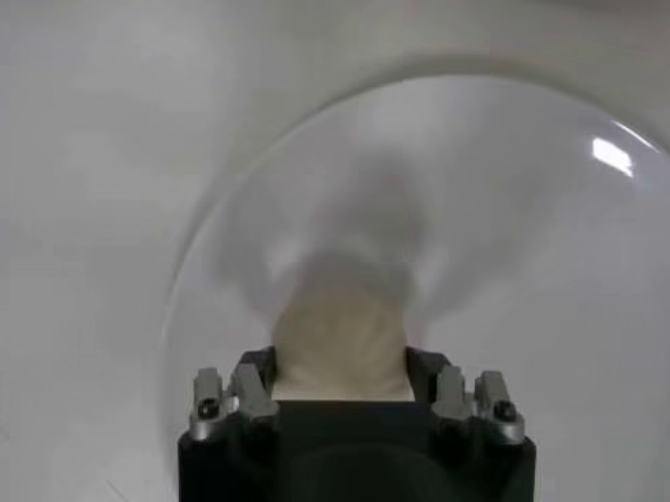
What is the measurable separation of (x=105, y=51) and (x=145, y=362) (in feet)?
0.586

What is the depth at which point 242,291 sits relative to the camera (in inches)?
9.44

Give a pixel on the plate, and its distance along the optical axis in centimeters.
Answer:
(561, 220), 25.3 centimeters

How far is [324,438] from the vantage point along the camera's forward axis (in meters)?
0.146

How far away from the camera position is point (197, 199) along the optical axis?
0.825 ft

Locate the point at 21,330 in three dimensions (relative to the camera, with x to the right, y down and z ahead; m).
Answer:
(-0.180, 0.046, 0.247)

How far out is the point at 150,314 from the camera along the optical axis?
0.821ft

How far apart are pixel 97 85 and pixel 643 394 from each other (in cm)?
35.8

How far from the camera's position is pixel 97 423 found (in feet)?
0.816

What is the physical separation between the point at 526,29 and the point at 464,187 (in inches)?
3.93

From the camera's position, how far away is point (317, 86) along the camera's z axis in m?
0.254

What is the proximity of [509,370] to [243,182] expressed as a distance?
18.1cm

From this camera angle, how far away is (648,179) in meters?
0.246

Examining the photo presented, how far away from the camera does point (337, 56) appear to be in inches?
9.99

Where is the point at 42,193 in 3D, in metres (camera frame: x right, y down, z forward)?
(-0.167, -0.033, 0.248)
